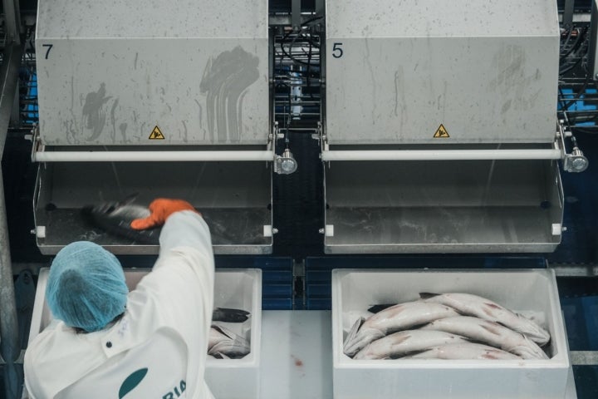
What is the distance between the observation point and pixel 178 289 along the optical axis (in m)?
2.57

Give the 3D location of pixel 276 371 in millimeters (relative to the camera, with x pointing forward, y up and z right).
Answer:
(3672, -640, -82)

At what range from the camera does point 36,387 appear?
2.48 metres

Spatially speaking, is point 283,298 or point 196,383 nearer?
point 196,383

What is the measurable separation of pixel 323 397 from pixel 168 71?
1306 millimetres

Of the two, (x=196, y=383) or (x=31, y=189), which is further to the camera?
(x=31, y=189)

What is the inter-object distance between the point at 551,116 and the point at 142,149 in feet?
4.99

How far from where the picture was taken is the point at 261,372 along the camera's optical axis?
366 cm

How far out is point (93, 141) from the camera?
3.62 meters

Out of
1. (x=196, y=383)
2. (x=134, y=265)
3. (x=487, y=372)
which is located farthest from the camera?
(x=134, y=265)

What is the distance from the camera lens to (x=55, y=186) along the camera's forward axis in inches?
153

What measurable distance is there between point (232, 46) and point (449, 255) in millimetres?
1285

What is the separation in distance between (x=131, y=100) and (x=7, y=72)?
553 mm

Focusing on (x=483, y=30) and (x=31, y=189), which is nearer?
(x=483, y=30)

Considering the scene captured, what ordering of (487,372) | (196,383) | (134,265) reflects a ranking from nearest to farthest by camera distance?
(196,383) → (487,372) → (134,265)

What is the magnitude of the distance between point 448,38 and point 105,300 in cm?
169

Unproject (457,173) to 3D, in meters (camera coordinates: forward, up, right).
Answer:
(3.94, 0.10, 0.63)

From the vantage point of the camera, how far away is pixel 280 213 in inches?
165

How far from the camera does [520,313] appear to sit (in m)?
3.84

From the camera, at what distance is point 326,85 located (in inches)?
140

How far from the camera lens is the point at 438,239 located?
3.73m

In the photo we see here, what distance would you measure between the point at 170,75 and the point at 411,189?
1067 mm

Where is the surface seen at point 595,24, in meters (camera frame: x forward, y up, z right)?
(3.62, 0.64, 1.09)
